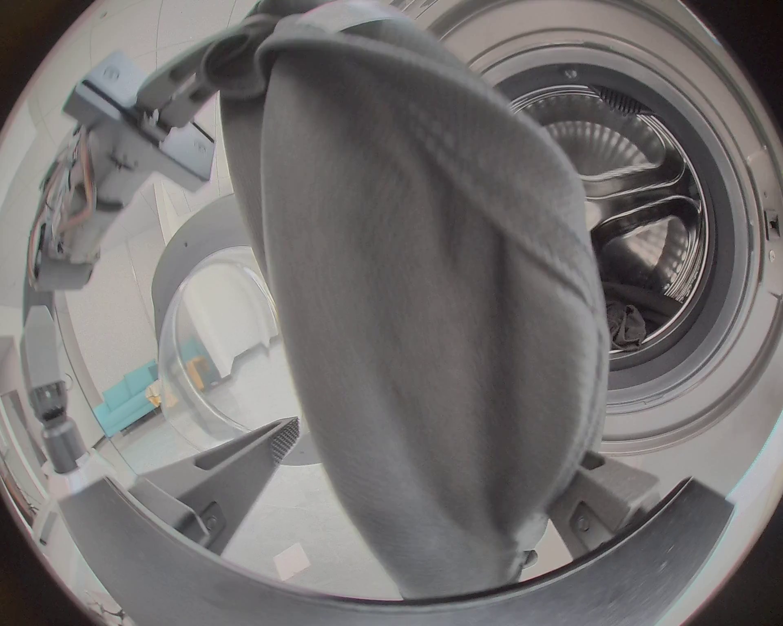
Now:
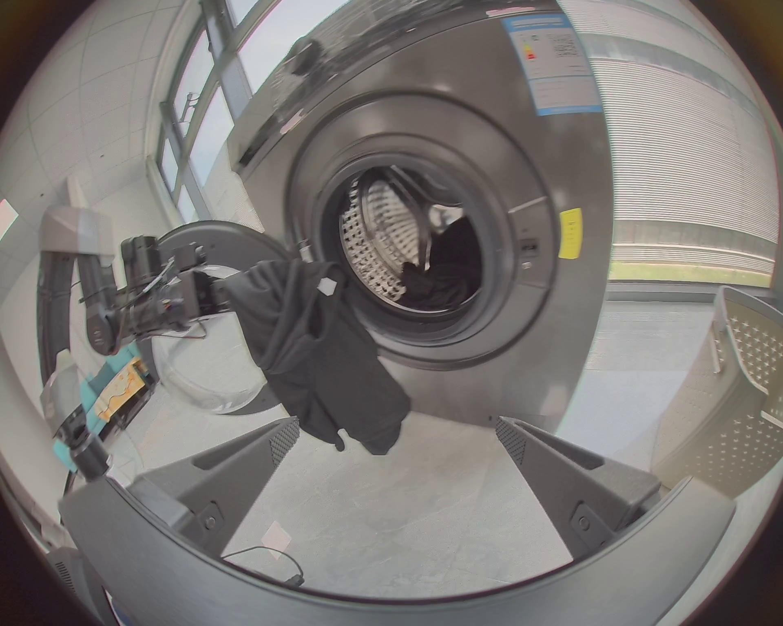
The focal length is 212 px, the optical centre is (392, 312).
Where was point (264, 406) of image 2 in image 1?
[300, 461]
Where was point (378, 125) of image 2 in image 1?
[532, 17]
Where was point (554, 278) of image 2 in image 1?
out of view
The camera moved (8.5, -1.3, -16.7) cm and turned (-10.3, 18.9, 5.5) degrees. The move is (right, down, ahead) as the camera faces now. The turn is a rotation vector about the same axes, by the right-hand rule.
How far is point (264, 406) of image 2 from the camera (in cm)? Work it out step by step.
Same point in image 1: (300, 461)
Lens distortion: too large to triangulate
Estimated depth ≈ 44.0 cm
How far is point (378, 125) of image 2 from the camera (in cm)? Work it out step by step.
Same point in image 1: (532, 17)
Lens distortion: too large to triangulate
Estimated depth ≈ 19.8 cm
